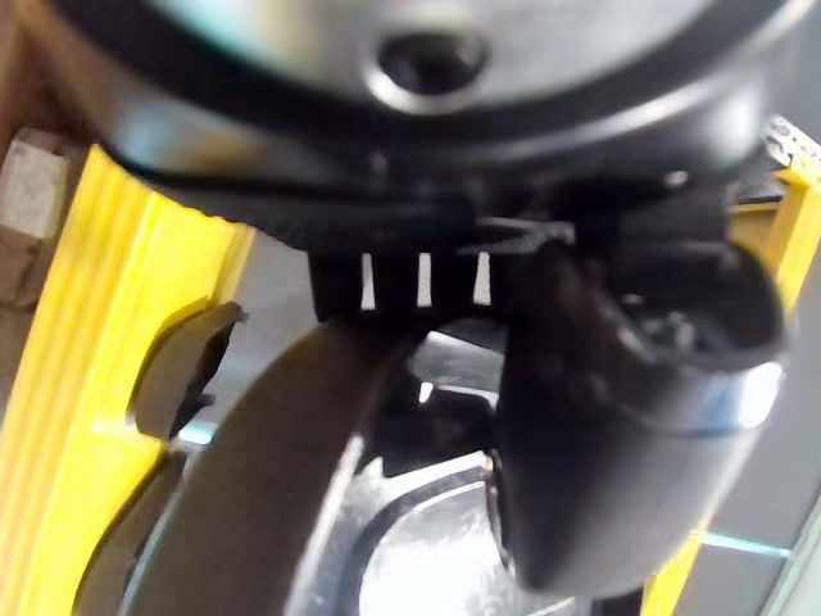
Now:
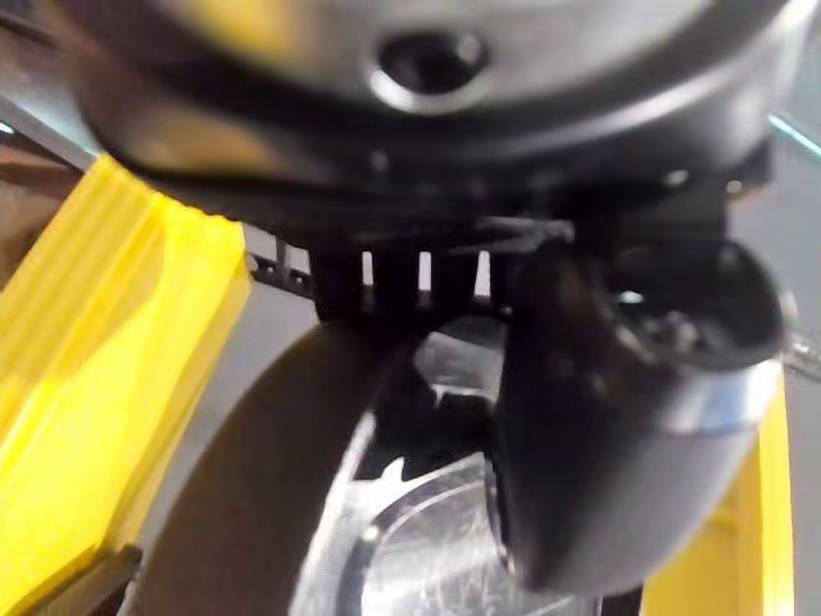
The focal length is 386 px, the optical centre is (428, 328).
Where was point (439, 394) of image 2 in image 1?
moved
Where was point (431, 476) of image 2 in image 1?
moved
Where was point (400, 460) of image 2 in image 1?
moved
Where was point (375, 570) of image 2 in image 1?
moved
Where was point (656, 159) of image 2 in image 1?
on the gripper
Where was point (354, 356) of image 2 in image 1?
on the gripper
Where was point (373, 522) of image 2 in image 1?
moved
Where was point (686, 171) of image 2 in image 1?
on the gripper
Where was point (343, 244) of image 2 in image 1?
on the gripper
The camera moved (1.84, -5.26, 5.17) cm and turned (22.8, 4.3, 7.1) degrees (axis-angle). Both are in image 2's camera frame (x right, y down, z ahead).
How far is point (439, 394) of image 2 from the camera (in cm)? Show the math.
Match in image 1: it moved, so can't triangulate
Depth by eye ~ 8.3 cm
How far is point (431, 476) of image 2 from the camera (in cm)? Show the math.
Match in image 1: it moved, so can't triangulate
Depth by eye ~ 7.9 cm
